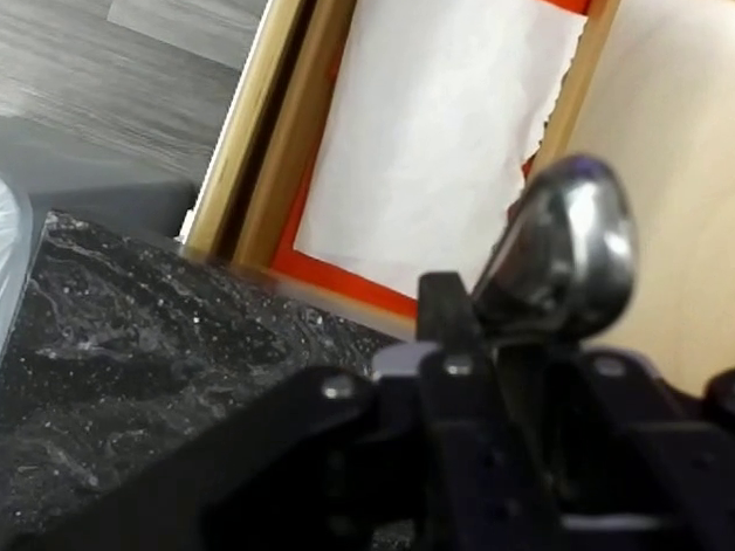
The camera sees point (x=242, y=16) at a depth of one hundred twenty-four centimetres.
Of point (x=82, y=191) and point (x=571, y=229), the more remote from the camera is point (x=82, y=191).
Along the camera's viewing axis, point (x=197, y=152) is one hundred twenty-seven centimetres out.
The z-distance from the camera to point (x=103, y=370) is forty centimetres.
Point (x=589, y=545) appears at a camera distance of ten centimetres.
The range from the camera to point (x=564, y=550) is eight centimetres.
